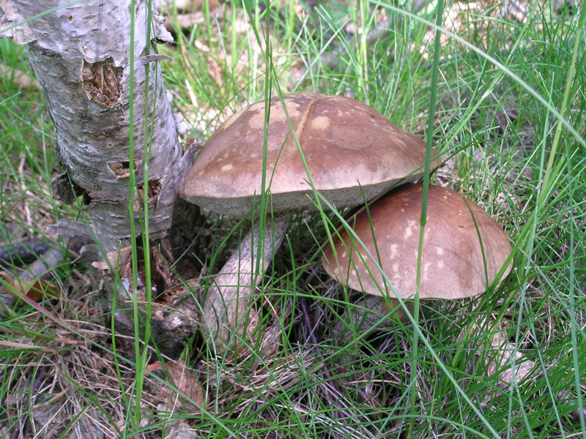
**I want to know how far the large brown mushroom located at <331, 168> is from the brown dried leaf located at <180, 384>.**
129 millimeters

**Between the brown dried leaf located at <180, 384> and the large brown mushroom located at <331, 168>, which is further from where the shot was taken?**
the brown dried leaf

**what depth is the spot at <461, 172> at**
324 millimeters

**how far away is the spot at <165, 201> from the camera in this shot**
274 millimeters

